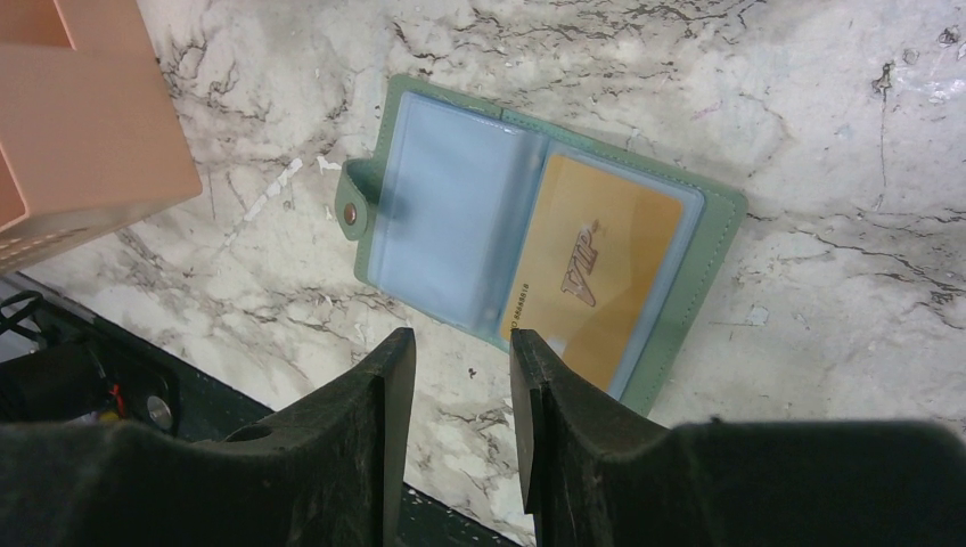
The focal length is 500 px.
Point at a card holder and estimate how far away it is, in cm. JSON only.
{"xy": [524, 228], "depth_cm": 20.5}
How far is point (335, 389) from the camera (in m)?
0.095
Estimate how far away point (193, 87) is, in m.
0.285
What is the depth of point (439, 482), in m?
0.282
